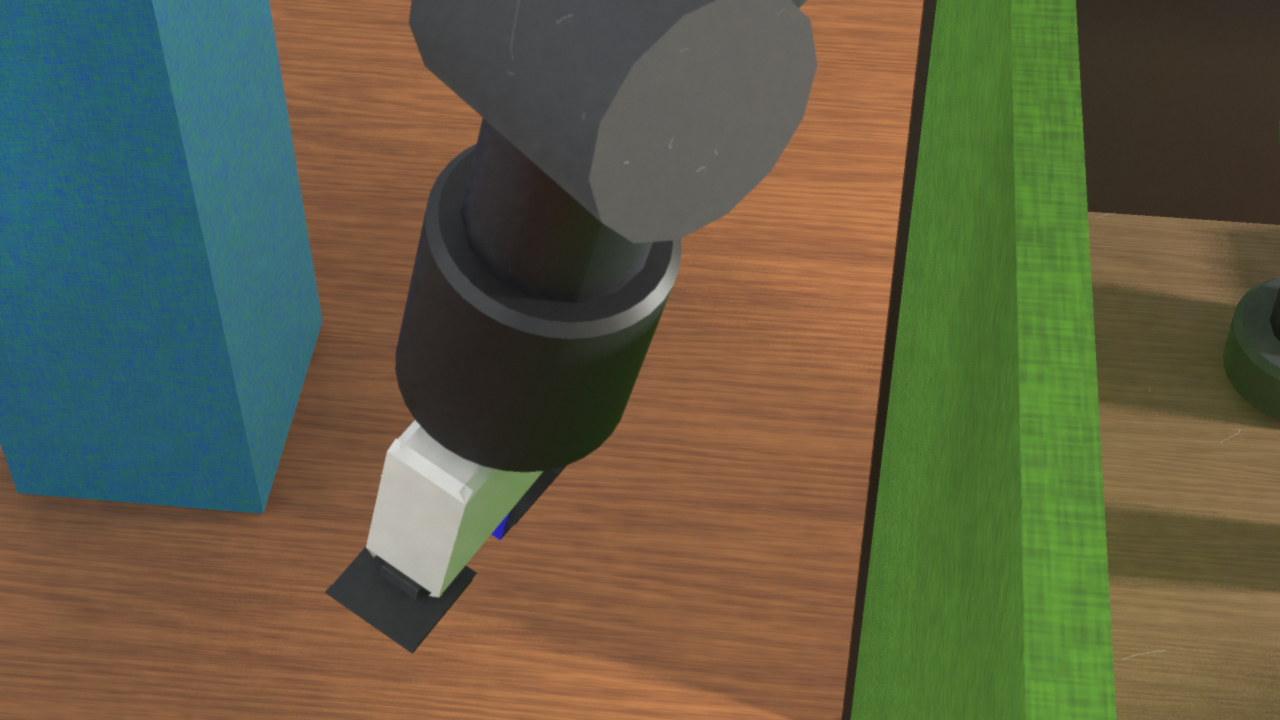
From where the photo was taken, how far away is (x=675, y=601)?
193.5cm

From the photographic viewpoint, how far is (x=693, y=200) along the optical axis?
1.574ft

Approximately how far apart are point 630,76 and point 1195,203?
0.978m

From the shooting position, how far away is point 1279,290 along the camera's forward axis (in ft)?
3.480

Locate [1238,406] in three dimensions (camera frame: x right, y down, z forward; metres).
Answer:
(0.314, 0.024, 1.083)

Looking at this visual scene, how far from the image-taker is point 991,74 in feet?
2.281

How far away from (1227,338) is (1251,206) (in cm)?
27.4

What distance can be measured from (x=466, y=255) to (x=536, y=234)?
2.9 cm

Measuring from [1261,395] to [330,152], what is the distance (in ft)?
4.930

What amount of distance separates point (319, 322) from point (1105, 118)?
3.552 ft

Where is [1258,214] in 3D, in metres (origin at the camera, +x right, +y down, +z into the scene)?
(0.404, -0.095, 1.347)

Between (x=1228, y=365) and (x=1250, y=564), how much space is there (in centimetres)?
12.6

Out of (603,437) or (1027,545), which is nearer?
(1027,545)

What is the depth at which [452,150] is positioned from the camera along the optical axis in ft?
7.825

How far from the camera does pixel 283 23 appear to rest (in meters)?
2.553

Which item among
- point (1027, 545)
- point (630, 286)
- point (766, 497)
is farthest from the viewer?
point (766, 497)

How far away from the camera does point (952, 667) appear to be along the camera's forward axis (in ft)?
2.195

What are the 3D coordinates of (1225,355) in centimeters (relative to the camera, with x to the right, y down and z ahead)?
(31.1, -0.2, 109.6)

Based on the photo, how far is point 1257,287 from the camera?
109.6 cm

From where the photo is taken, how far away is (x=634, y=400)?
2.112 metres

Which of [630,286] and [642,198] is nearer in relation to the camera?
[642,198]

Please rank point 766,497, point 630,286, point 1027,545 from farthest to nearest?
point 766,497 → point 630,286 → point 1027,545
